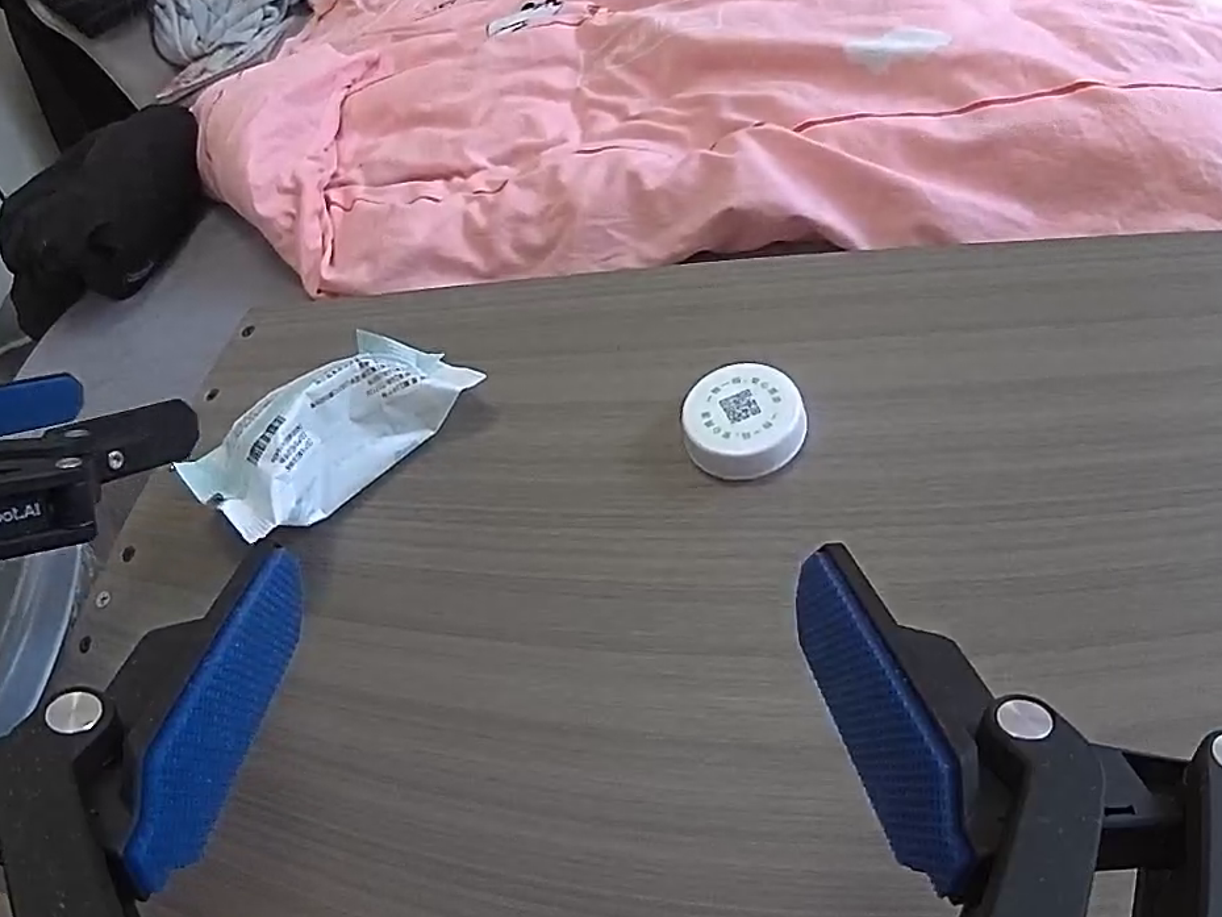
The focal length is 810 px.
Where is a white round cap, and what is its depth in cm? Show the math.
Location: (745, 420)
Edge pixels: (682, 431), (807, 413)
Apparent span = sqrt((807 - 682)**2 + (431 - 413)**2) = 126 px
Real span ~ 3.9 cm
Depth = focal length * real span / apparent span = 810 * 3.9 / 126 = 25.1 cm
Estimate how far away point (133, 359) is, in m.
0.70
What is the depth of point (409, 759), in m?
0.21
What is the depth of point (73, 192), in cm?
75.1
